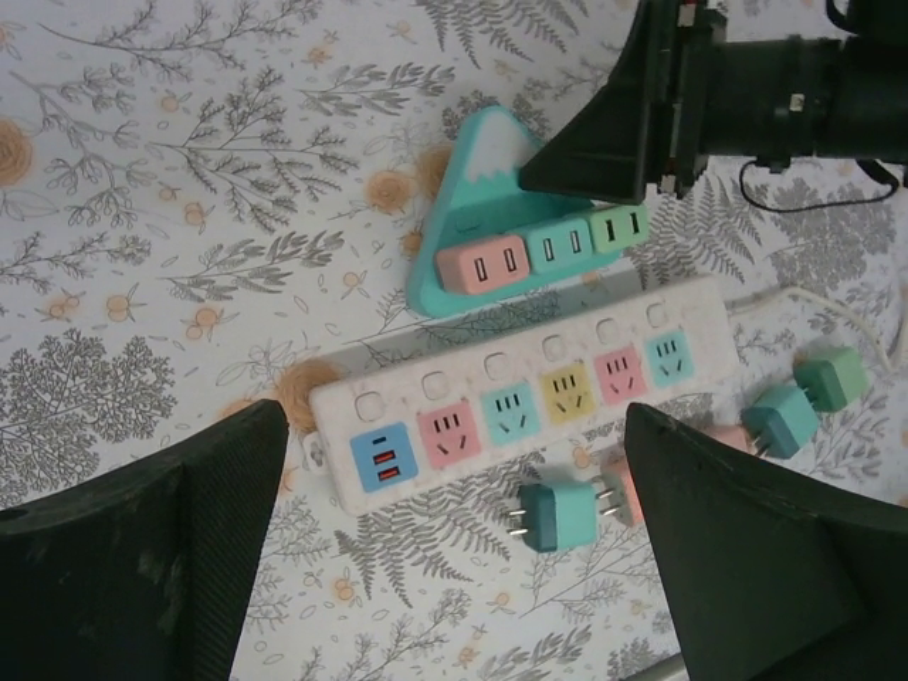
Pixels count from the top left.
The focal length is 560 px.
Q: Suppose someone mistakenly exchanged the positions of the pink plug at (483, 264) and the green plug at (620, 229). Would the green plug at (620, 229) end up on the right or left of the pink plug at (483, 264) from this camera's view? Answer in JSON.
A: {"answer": "left"}
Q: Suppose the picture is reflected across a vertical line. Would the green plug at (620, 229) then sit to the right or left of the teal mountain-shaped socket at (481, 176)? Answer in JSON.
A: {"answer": "left"}
